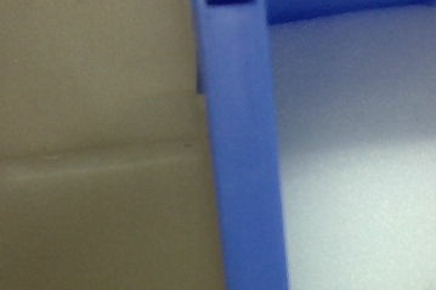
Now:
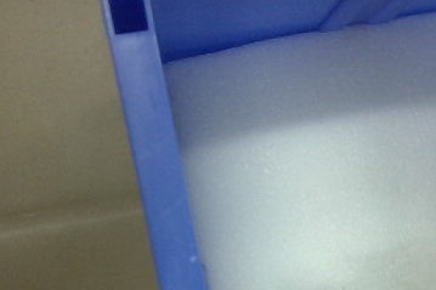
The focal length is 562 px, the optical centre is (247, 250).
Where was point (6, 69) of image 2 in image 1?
out of view
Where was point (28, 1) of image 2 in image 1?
out of view
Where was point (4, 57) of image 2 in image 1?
out of view
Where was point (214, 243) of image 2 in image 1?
hidden
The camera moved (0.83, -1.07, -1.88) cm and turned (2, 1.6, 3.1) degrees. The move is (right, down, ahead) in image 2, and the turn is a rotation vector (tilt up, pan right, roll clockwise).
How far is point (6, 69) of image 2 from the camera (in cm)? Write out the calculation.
Same point in image 1: out of view, so can't triangulate
Depth by eye ~ 26.3 cm
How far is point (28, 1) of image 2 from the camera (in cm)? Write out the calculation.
Same point in image 1: out of view, so can't triangulate
Depth by eye ~ 25.5 cm
